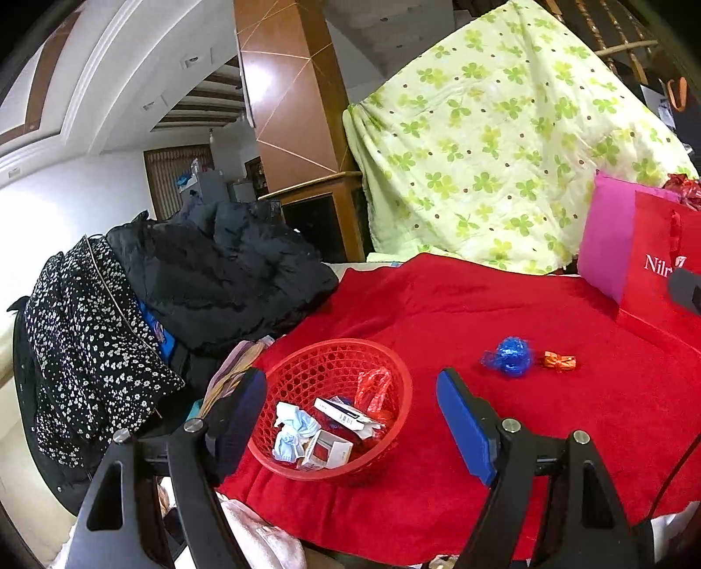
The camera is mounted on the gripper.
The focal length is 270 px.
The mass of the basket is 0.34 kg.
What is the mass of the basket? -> 0.34 kg
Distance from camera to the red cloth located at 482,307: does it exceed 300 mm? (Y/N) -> Y.
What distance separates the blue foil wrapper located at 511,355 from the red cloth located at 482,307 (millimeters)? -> 310 mm.
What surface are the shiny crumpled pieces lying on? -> A red cloth
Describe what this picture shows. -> Two black grippers reach toward a red cloth holding a red basket of small items and two shiny crumpled pieces, with piled dark clothes on the left and a floral sheet and bags at the back and right.
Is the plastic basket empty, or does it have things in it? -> The basket has several things in it, but it isn't full.
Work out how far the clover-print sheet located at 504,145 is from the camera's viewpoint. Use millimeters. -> 857 mm.
